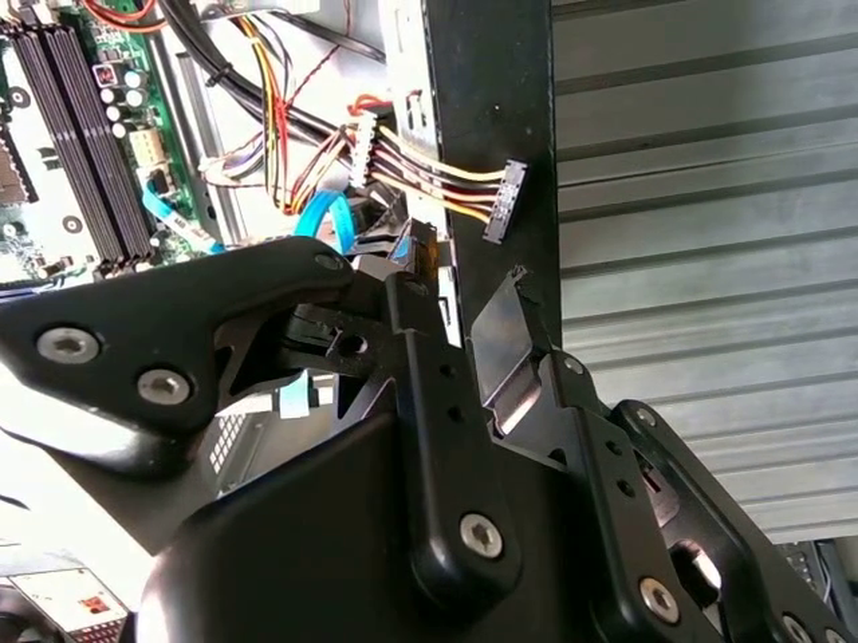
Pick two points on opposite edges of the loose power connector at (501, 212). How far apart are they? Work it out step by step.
Actual size ≈ 2.5 cm
Opposite edges: (492, 241), (518, 161)
Size in the image = √((518 − 492)² + (241 − 161)²) = 84 px
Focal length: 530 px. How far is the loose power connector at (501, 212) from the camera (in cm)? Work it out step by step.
Distance from the camera = focal length × actual size ÷ size in the image = 530 × 2.5 ÷ 84 = 15.8 cm
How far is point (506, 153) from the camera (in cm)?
16.6
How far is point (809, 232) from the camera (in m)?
0.363
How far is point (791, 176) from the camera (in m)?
0.346
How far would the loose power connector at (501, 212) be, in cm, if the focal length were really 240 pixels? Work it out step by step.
Distance from the camera = focal length × actual size ÷ size in the image = 240 × 2.5 ÷ 84 = 7.1 cm
